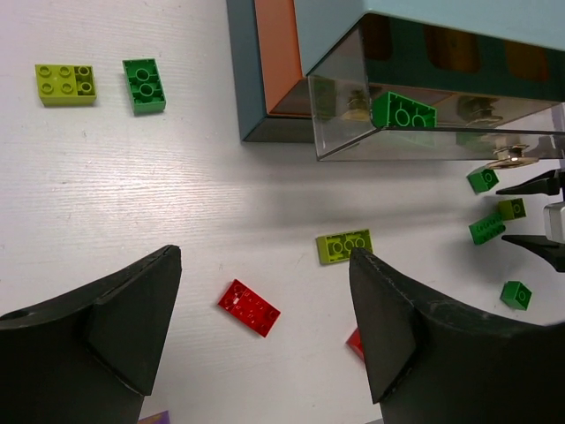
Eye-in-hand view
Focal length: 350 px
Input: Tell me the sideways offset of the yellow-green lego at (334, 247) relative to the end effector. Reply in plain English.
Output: The lateral shift required before the jaws line up with the yellow-green lego at (334, 247) is 7.5 cm to the right.
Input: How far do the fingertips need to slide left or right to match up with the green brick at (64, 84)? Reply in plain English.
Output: Laterally, the green brick at (64, 84) lies away from the gripper tips by 19.3 cm to the left.
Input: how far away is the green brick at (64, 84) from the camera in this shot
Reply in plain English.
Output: The depth at the green brick at (64, 84) is 31.9 cm.
